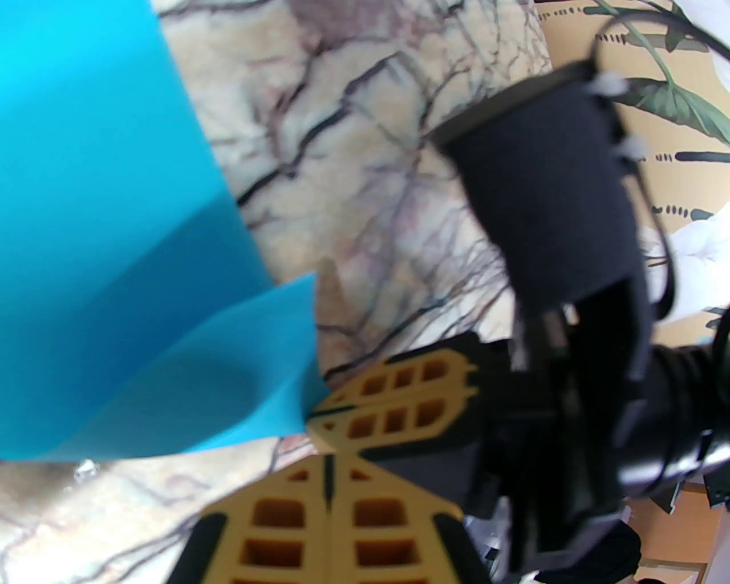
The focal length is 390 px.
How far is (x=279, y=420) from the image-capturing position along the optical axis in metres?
0.13

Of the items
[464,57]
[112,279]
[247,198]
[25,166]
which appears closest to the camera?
[25,166]

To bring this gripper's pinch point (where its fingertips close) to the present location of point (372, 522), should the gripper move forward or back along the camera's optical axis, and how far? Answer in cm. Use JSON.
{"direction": "back", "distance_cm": 2.0}

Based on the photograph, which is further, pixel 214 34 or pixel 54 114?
pixel 214 34

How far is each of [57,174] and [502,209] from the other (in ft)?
0.31

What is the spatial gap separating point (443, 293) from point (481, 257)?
5.4cm

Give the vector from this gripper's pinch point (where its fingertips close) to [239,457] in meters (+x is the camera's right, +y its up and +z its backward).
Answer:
(-0.027, -0.016, -0.027)

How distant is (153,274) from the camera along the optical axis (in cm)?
9.0

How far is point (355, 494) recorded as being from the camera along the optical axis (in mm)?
69

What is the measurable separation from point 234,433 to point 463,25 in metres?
0.26

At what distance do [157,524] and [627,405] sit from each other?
0.473ft

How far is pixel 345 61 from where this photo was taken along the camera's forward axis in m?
0.13

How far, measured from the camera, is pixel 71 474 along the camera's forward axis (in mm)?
76

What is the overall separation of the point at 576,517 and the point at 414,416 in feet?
0.20

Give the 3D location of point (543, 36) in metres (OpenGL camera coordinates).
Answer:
(0.292, 0.335, -0.368)

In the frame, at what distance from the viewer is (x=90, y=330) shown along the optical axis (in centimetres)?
8.0

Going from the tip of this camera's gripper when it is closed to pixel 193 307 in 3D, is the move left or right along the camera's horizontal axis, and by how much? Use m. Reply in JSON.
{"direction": "left", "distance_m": 0.033}

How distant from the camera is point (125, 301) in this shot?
86 millimetres

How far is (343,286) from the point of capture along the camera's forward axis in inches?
5.68

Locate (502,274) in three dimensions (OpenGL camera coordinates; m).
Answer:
(0.131, 0.005, -0.270)

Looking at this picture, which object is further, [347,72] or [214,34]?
[347,72]

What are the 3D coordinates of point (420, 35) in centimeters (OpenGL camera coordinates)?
(4.6, 12.7, -16.1)

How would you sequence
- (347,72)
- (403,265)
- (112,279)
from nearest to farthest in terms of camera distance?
(112,279) → (347,72) → (403,265)

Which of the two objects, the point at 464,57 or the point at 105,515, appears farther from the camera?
the point at 464,57

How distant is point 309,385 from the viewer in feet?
0.44

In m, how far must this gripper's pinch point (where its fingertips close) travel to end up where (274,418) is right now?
0.04

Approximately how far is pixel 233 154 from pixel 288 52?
0.141 feet
